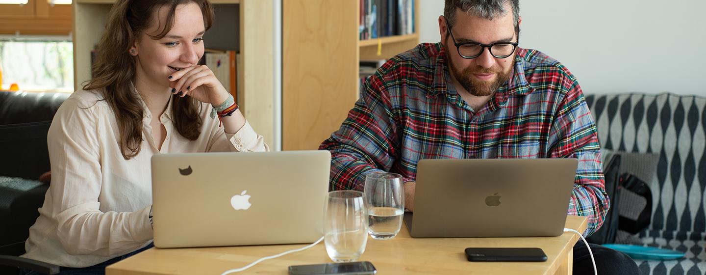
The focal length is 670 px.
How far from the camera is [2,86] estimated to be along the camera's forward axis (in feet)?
14.6

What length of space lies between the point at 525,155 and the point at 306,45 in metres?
1.16

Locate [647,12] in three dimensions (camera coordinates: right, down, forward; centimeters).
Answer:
(122, -52, 276)

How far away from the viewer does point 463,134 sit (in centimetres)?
185

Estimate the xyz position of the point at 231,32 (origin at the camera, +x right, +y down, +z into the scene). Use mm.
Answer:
(-474, -411, 2609)

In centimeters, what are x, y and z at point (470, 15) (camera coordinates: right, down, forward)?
(30, -31, 172)

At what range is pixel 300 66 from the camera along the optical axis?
2701 mm

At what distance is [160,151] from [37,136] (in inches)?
14.8

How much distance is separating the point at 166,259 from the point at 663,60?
233 centimetres

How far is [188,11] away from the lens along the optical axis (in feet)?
5.43

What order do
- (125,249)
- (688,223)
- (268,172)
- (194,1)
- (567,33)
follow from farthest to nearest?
1. (567,33)
2. (688,223)
3. (194,1)
4. (125,249)
5. (268,172)

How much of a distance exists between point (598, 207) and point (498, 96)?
0.40 metres

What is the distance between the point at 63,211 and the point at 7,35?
3.28 m

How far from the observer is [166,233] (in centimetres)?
119

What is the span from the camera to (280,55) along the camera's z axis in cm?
269

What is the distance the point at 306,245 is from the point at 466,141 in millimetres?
755

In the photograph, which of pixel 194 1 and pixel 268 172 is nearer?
pixel 268 172

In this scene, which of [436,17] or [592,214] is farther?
[436,17]

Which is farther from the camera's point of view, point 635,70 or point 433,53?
point 635,70

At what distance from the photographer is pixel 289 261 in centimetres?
114

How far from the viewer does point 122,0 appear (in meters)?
1.66

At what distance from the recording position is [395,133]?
1.92 m

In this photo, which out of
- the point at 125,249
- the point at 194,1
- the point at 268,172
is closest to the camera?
the point at 268,172
